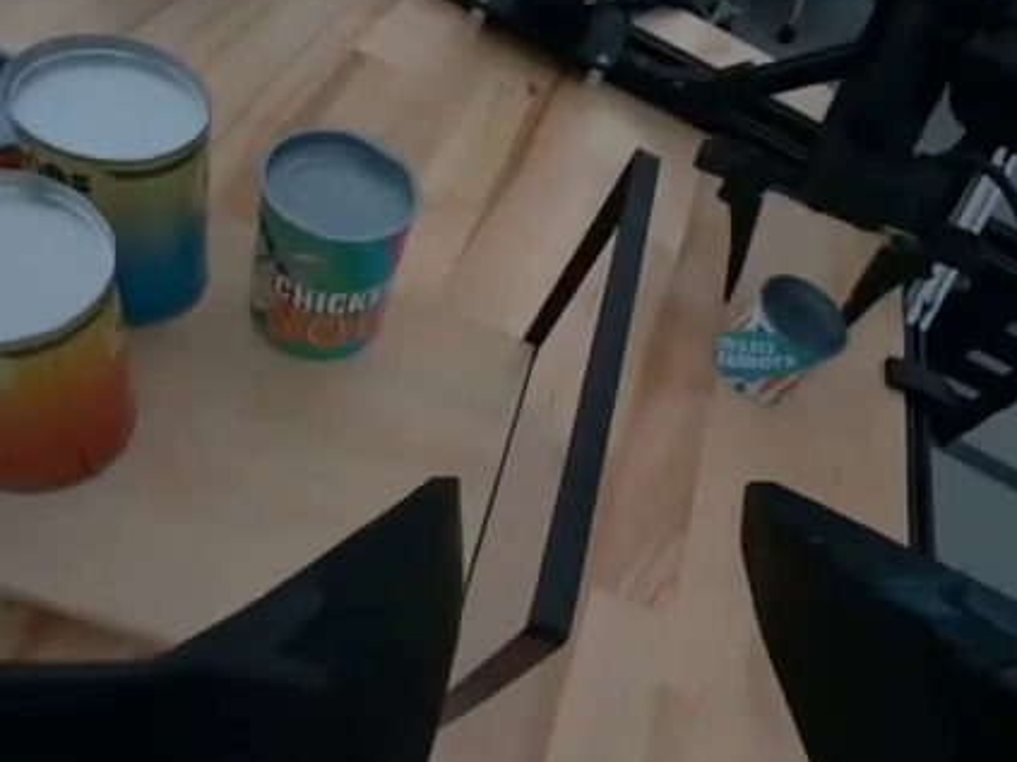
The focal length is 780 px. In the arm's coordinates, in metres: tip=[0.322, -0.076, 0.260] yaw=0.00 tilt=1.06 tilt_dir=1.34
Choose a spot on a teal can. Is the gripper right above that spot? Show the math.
Teal can: pixel (337, 183)
Where the gripper would land: below the image
Offset right in the image: about -0.050 m
Offset up in the image: about 0.210 m
Image right, in the arm's axes = (cos(yaw), sin(yaw)) = (cos(0.00), sin(0.00)) = (1.000, 0.000)
Image up, in the arm's axes = (-sin(yaw), cos(yaw)) = (0.000, 1.000)
Move = offset right * image right + offset up * image up = -0.050 * (1.000, 0.000) + 0.210 * (0.000, 1.000) = (-0.050, 0.210) m
New position = tip + move = (0.322, -0.076) + (-0.050, 0.210) = (0.272, 0.134) m
Length of the move = sqrt((-0.050)^2 + 0.210^2) = 0.216 m
Lined up (within 0.02 m)? 0.216 >= 0.02, so no
